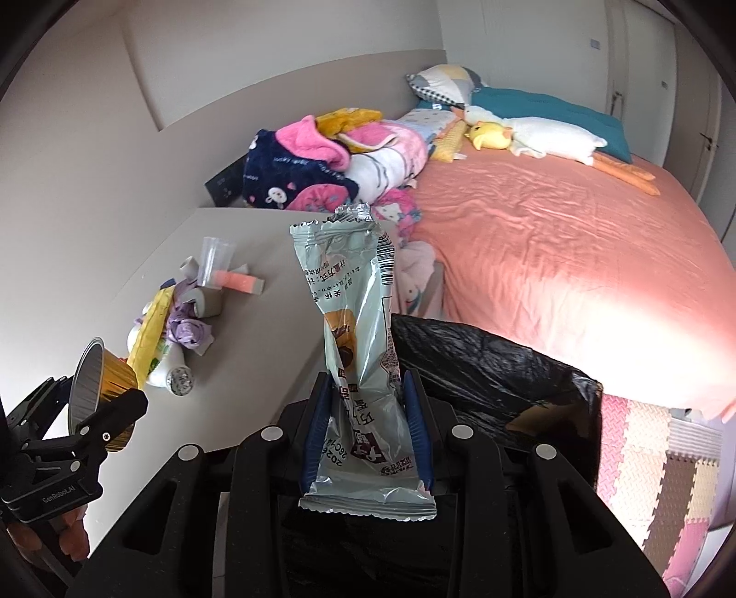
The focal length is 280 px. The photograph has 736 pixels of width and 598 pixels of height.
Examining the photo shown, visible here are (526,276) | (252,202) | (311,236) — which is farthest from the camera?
(526,276)

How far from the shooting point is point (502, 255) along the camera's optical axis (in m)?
0.68

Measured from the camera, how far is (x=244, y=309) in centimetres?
30.8

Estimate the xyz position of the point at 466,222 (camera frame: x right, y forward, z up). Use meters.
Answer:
(0.284, 0.756, 0.250)

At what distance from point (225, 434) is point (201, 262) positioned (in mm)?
196

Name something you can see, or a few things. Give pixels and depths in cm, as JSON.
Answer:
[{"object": "black bag", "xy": [483, 364], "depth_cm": 33.6}, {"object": "pink bed", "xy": [575, 258], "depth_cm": 62.9}, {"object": "pale green wrapper", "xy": [359, 331], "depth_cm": 11.9}]

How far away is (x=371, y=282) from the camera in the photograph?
11.8cm

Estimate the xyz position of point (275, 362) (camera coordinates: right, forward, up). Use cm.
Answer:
(-8.9, 25.9, -5.1)

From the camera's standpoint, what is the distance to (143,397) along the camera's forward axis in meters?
0.12

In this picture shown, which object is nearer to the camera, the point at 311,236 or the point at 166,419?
the point at 311,236

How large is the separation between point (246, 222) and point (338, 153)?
0.25 m

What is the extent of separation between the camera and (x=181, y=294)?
0.28 metres

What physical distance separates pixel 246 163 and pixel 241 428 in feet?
1.99

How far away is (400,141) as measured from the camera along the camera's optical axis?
772 mm

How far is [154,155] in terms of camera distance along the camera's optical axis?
396 millimetres

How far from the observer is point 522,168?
0.94 metres

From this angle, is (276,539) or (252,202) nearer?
(276,539)

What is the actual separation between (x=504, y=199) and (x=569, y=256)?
0.30m
